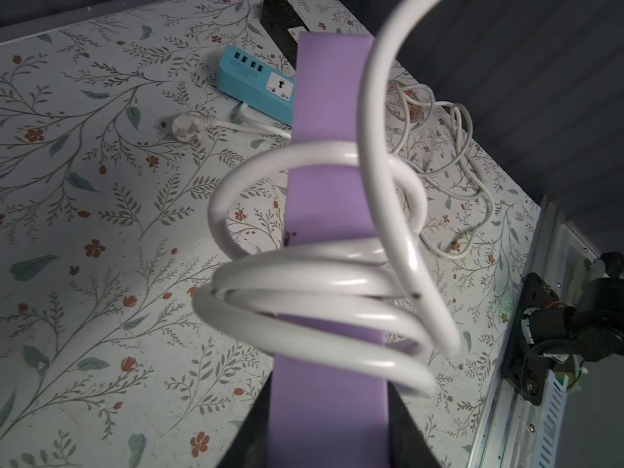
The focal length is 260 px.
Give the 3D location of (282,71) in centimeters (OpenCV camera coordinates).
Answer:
(-4.6, -24.8, 43.0)

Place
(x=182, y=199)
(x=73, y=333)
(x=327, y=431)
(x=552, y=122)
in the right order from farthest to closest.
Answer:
(x=552, y=122) → (x=182, y=199) → (x=73, y=333) → (x=327, y=431)

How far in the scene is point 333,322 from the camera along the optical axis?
0.07 metres

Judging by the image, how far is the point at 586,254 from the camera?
534 millimetres

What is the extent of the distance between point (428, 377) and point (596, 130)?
2.096 ft

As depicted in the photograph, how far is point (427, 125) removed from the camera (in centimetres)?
50.6

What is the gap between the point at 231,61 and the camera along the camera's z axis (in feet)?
1.13

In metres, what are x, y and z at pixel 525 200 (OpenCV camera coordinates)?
(0.452, -0.066, 0.529)

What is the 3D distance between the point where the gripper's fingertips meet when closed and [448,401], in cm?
33.1

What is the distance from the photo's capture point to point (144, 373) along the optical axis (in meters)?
0.25

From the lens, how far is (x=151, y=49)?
364mm

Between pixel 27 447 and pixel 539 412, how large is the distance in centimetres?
58.1

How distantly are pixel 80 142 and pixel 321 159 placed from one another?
1.126 ft

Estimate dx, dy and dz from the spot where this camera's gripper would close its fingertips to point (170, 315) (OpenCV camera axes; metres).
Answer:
(-0.146, 0.026, 0.175)

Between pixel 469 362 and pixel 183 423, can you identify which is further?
pixel 469 362

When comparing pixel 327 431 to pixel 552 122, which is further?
pixel 552 122

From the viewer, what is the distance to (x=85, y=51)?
1.094 feet

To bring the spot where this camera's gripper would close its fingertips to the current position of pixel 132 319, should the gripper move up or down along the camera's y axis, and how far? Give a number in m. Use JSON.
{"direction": "down", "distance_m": 0.026}

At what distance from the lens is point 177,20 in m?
0.39

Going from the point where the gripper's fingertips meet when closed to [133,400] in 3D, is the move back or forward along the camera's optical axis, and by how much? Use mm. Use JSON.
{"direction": "forward", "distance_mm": 146}

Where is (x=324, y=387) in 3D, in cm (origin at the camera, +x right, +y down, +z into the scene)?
(0.3, 3.7, 6.7)

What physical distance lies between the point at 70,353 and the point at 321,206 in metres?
0.28

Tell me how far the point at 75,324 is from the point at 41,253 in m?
0.07

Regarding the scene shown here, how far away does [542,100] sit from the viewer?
18.17 inches

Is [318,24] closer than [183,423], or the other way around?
[183,423]

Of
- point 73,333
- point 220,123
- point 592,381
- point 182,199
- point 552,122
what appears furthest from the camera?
point 552,122

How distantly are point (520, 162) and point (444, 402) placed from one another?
499 millimetres
